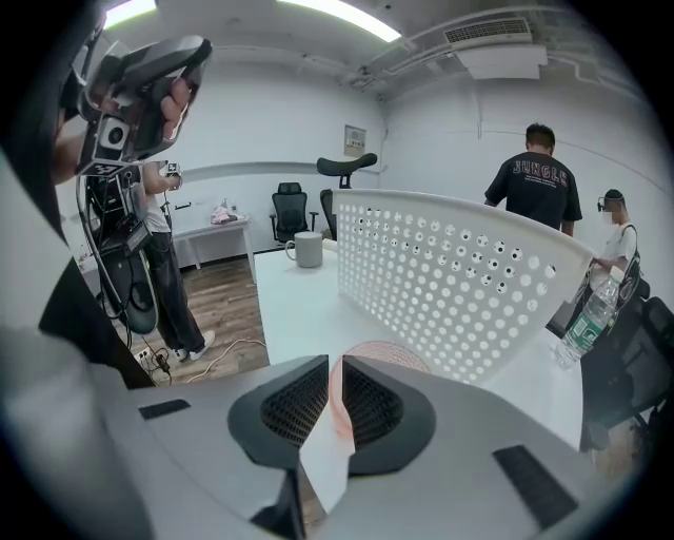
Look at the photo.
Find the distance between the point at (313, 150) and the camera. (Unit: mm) 2158
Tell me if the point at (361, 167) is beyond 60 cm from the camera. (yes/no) yes
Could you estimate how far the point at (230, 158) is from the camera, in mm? 1691
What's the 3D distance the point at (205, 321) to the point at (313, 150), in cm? 277.1
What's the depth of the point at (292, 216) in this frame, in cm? 235.0
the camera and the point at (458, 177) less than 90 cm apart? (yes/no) no
